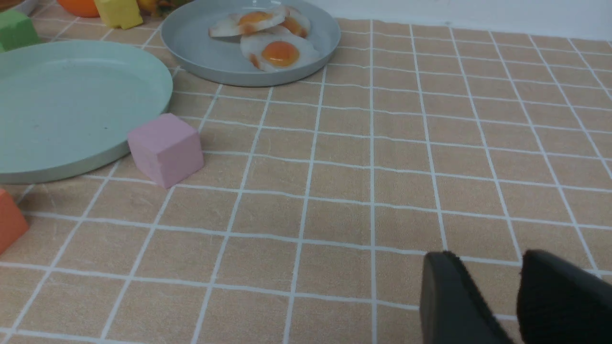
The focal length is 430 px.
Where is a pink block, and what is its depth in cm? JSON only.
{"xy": [165, 148], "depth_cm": 29.1}
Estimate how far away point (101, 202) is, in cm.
29.7
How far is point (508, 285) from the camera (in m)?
0.266
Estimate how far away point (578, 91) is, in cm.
44.0
